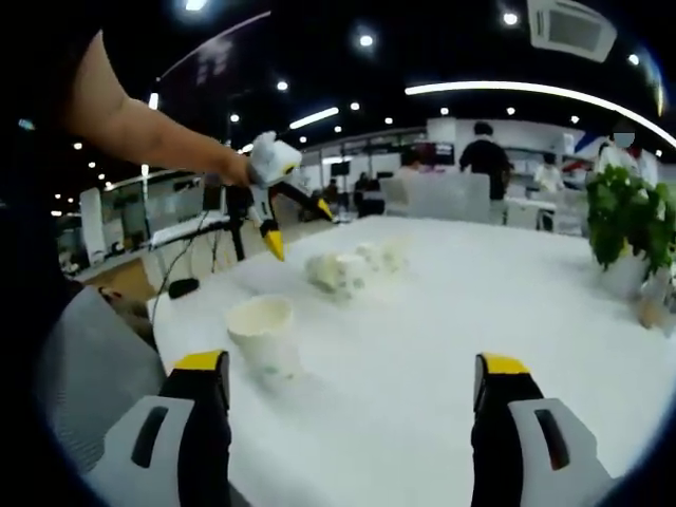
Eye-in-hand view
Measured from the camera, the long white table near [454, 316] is 0.32 m away.
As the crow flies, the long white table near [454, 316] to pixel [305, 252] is 0.50 m.
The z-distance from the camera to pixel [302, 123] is 4.25 m.
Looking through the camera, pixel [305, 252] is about 0.71 m away.
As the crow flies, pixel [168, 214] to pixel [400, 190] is 5.80 m.
